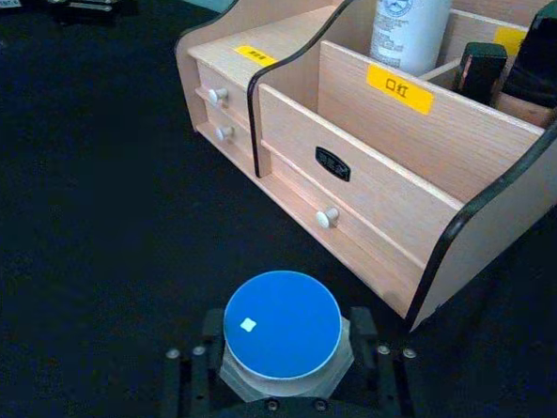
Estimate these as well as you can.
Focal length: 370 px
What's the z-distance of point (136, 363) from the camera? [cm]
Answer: 21.4 centimetres
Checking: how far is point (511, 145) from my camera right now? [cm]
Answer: 18.9 centimetres
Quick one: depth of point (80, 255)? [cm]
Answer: 27.3 centimetres
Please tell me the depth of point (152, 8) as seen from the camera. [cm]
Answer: 67.9 centimetres
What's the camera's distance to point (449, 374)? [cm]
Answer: 20.1 centimetres
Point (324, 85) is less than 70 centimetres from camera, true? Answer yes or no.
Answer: yes
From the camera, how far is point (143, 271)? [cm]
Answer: 26.0 centimetres
